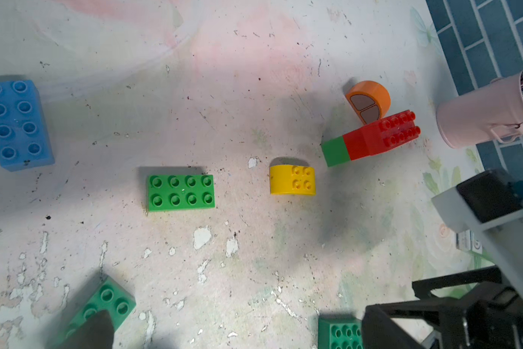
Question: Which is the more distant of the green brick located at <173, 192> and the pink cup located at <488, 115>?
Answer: The pink cup lies farther out.

